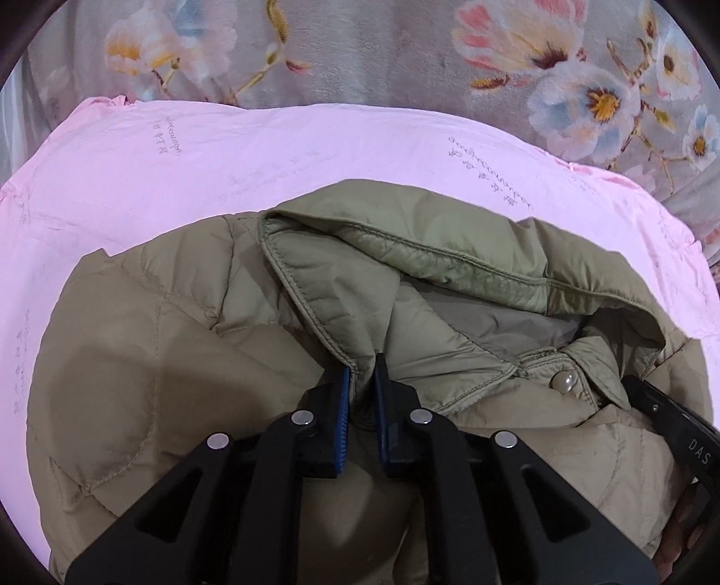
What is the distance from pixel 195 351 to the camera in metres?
0.098

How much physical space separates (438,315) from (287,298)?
0.074 m

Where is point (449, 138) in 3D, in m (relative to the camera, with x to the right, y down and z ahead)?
(0.095, -0.163, 0.251)

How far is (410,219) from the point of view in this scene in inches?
4.97

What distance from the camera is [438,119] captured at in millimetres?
283

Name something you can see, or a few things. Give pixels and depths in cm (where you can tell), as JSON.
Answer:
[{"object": "grey floral blanket", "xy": [405, 54]}, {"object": "pink sheet", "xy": [225, 170], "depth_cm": 21.2}, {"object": "snap button", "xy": [563, 383], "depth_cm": 11.7}, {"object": "olive-green quilted jacket", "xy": [189, 342], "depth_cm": 9.9}]

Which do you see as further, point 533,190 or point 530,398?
point 533,190

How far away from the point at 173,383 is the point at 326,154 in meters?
0.225

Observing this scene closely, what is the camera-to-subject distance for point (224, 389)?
0.300ft

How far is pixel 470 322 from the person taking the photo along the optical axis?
0.140 metres

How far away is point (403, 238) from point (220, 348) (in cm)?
9.2

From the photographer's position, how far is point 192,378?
0.297ft

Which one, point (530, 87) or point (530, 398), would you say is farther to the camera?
point (530, 87)

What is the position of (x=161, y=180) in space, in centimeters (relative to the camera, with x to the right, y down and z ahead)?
(-17.9, -10.1, 18.9)

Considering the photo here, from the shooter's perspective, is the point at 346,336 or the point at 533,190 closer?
the point at 346,336

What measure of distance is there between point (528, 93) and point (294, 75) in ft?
1.052

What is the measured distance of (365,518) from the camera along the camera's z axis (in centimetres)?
7.2

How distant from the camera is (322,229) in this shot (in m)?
0.122
